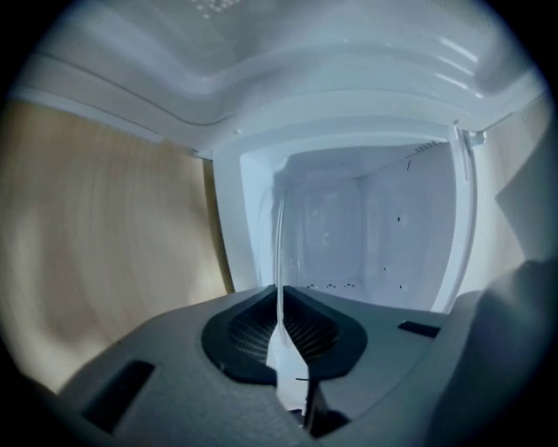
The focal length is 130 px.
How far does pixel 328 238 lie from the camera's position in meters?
0.330

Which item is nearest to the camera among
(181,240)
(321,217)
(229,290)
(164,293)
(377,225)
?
(164,293)

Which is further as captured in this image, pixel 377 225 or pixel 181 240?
pixel 377 225

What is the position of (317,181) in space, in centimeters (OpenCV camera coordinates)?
(9.5, -10.0, 30.7)

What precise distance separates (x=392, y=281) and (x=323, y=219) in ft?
0.678

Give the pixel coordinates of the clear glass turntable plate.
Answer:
(280, 252)

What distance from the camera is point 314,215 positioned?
332mm

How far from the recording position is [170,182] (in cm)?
7.8

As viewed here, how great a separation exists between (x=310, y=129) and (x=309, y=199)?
259mm

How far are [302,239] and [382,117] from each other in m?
0.318

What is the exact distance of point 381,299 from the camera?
20.4 cm

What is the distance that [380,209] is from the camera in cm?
22.6

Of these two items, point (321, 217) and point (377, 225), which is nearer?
point (377, 225)

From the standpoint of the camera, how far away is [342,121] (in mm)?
64

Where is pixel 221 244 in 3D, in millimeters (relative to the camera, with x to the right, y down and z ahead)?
(-61, 24, 131)

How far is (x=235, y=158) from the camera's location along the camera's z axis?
0.299 feet

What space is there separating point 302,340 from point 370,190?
299mm

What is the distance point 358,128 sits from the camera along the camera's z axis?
2.61 inches
